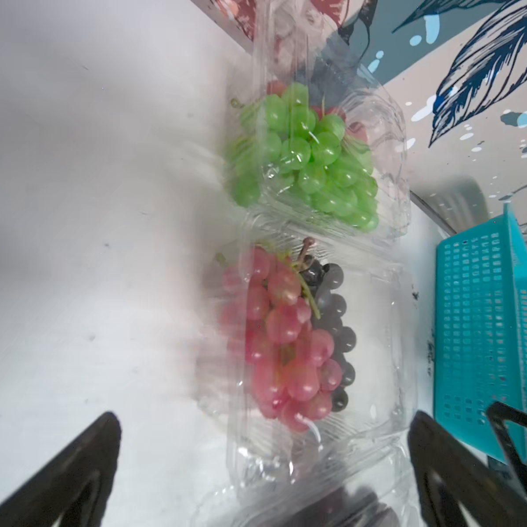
Using the camera on my hand, how far up or down is the container @ column 315, row 152 from where I point?
a) down 2.4 in
b) up 2.4 in
b) up 2.4 in

Estimate how much forward motion is left before the fingertips draw level with the container @ column 315, row 152.
a) 4.9 in
b) 2.3 in
a) 4.9 in

Which direction and how far sideways to align the fingertips with the container @ column 315, row 152?
a) right 1.3 in
b) left 1.3 in
a) right 1.3 in

Tell me if the turquoise basket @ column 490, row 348 is further right than the fingers.
a) No
b) Yes
b) Yes

Looking down the gripper's axis, how far ahead of the tips is the turquoise basket?
a) 4.8 in
b) 18.0 in
c) 9.3 in
d) 2.5 in
c) 9.3 in

